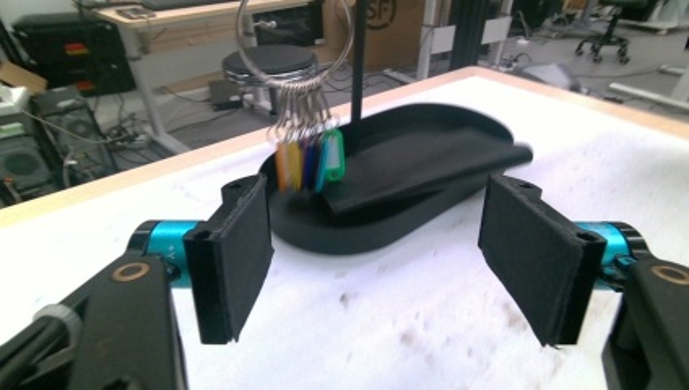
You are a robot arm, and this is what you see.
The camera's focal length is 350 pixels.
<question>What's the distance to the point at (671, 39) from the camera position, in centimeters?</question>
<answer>338.7 centimeters.</answer>
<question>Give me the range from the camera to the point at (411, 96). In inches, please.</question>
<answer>22.1 inches.</answer>
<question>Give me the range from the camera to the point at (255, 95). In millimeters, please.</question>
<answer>2006 millimeters.</answer>
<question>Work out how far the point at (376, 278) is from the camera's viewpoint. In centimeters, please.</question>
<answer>26.5 centimeters.</answer>
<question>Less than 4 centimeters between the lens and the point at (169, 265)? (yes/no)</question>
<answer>No.</answer>
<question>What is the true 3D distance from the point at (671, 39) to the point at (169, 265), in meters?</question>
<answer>4.851 meters.</answer>
